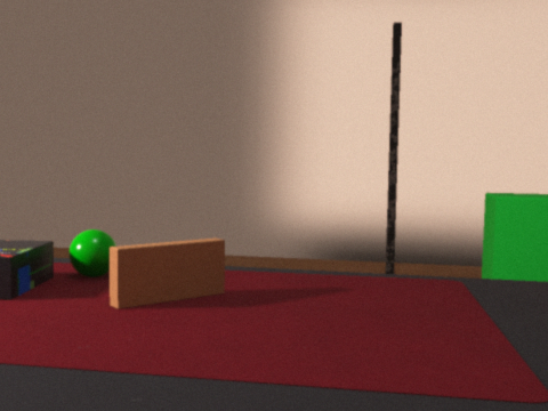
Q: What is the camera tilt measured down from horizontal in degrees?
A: 5
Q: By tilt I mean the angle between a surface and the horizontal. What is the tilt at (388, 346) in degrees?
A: 0
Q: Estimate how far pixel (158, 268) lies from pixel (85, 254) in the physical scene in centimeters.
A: 14.4
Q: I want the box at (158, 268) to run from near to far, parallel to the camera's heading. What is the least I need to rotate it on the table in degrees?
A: 50
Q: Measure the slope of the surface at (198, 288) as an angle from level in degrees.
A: 90
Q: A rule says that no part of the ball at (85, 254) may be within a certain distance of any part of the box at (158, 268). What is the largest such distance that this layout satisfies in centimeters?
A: 11.8
